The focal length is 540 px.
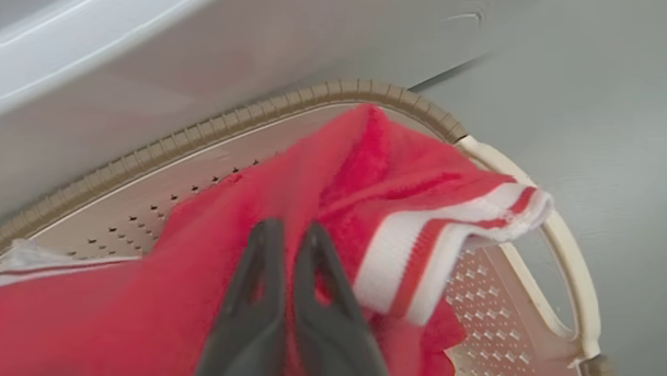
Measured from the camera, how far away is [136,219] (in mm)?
275

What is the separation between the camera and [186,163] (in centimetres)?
26.7

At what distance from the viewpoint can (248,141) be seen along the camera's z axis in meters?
0.271

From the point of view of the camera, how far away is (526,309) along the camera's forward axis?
277 millimetres

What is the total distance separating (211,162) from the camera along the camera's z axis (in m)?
0.273

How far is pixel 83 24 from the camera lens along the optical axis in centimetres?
16.3
